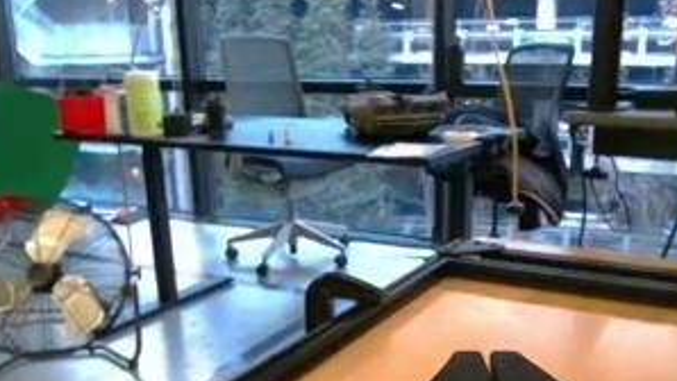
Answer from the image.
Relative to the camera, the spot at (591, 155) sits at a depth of 115 cm.
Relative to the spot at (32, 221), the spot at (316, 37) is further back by 96 cm.
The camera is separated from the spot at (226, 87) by 379 cm.
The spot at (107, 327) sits 278 cm from the camera.
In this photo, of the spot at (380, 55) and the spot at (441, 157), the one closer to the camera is the spot at (441, 157).
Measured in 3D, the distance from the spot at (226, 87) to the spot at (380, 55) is 78 cm.
